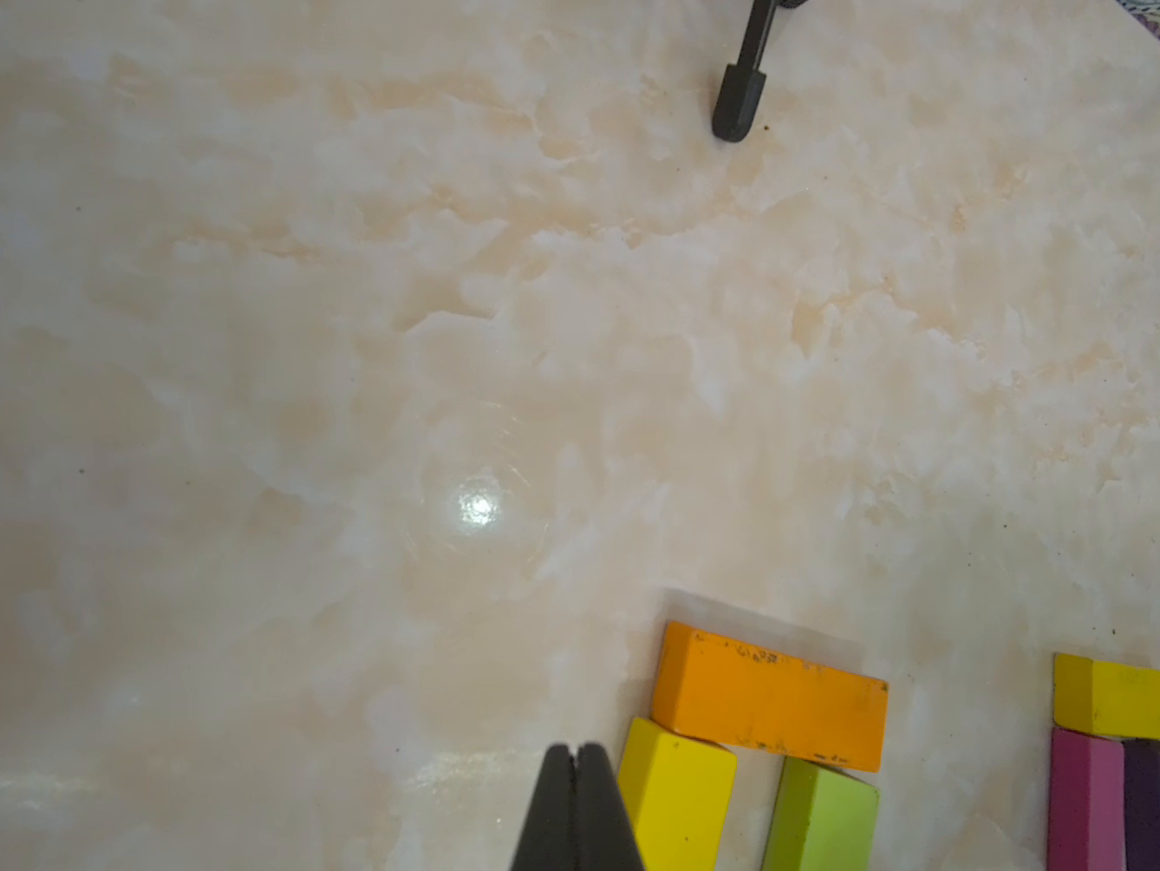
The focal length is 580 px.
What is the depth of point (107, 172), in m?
0.132
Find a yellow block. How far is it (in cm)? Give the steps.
Location: (1115, 699)
Edge pixels: (1117, 737), (1130, 666)
Span in the image = sqrt((1130 - 1117)**2 + (737 - 666)**2) = 72 px
True span ~ 3.0 cm
Distance = focal length * true span / span in the image = 580 * 3.0 / 72 = 24.2 cm
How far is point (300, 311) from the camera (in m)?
0.147
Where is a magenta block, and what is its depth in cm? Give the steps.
Location: (1085, 761)
Edge pixels: (1048, 814), (1123, 814)
Span in the image = 1123 - 1048 = 75 px
True span ~ 3.0 cm
Distance = focal length * true span / span in the image = 580 * 3.0 / 75 = 23.2 cm
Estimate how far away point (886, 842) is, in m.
0.213
